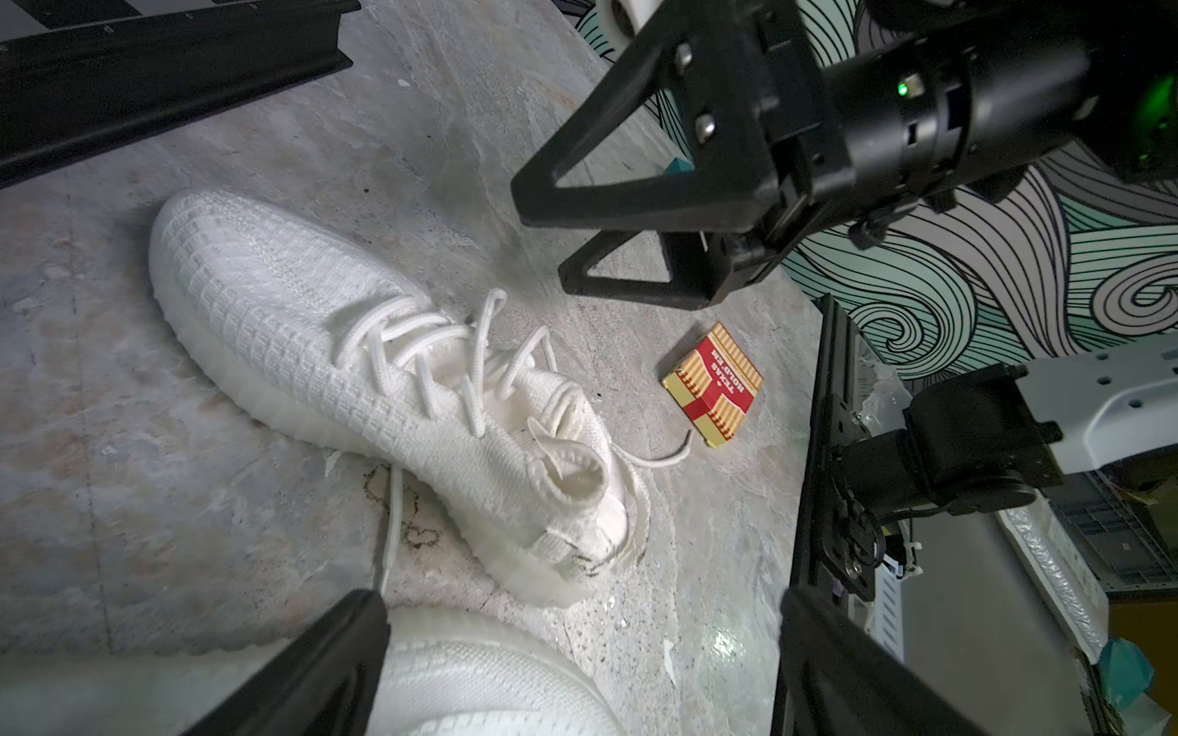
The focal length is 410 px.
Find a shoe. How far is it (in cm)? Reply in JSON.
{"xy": [316, 335], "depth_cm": 15.9}
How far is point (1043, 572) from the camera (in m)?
0.582
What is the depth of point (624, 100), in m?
0.143
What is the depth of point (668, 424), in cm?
31.4
